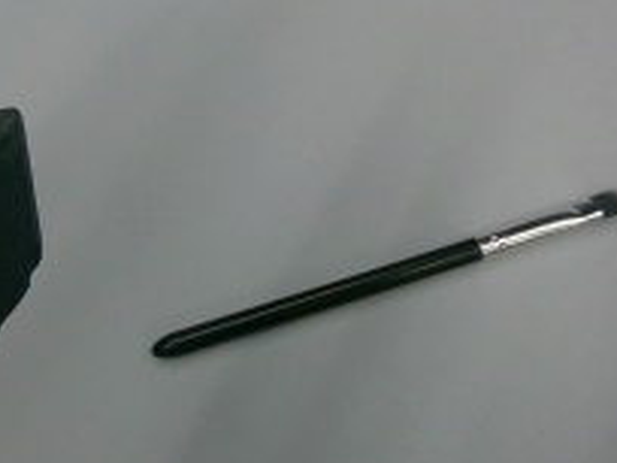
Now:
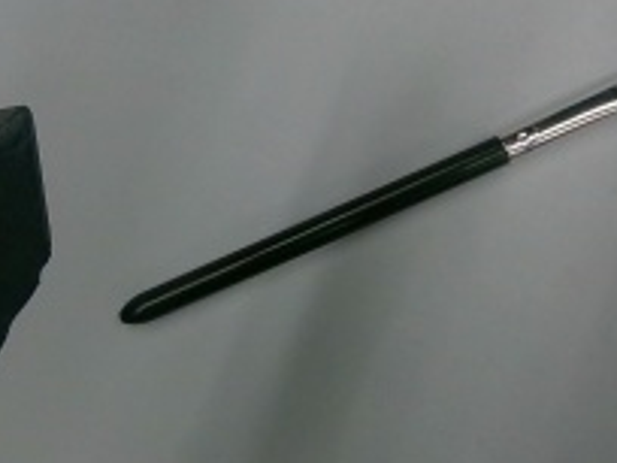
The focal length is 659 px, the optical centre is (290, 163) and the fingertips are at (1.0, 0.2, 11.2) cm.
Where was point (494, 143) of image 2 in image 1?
[472, 242]
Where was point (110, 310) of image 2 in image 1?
[143, 344]
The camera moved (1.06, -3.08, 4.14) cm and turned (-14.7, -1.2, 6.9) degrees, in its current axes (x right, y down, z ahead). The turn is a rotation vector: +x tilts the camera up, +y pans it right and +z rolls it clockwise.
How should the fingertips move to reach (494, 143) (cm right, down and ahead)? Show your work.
In image 1: (472, 242)
Lens distortion: small
Without the rotation = (472, 242) rotated by (14.7, 1.2, -6.9) degrees = (486, 49)
Disparity in y = 49 - 143 = -94 px
Pixels from centre = 49 - 163 = -114 px
Depth = (focal length × move down - pixels from centre × move ahead) / disparity = (659 × (-3.08) - (-114) × 4.14) / (-94) = (-2029.72 - (-471.96)) / (-94) = -1557.76 / (-94) = 16.6 cm
Right of the camera = (x - centre x) × depth / focal length = (494 - 290) × 16.6 / 659 = 5.1 cm
Down from the camera = (y - centre y) × depth / focal length = (143 - 163) × 16.6 / 659 = -0.5 cm
Offset = (right, down, depth) - fingertips = (5.1, -0.5, 16.6) - (1.0, 0.2, 11.2) = (4.1, -0.7, 5.4) cm
Would the fingertips close on that exact spot? no
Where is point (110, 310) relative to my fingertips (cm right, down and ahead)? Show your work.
In image 1: (143, 344)
Lens distortion: small
Without the rotation = (143, 344) rotated by (14.7, 1.2, -6.9) degrees = (175, 185)
Disparity in y = 185 - 310 = -125 px
Pixels from centre = 185 - 163 = 22 px
Depth = (focal length × move down - pixels from centre × move ahead) / disparity = (659 × (-3.08) - 22 × 4.14) / (-125) = (-2029.72 - 91.08) / (-125) = -2120.8 / (-125) = 17.0 cm
Right of the camera = (x - centre x) × depth / focal length = (110 - 290) × 17.0 / 659 = -4.6 cm
Down from the camera = (y - centre y) × depth / focal length = (310 - 163) × 17.0 / 659 = 3.8 cm
Offset = (right, down, depth) - fingertips = (-4.6, 3.8, 17.0) - (1.0, 0.2, 11.2) = (-5.6, 3.6, 5.8) cm
Would the fingertips close on that exact spot? no
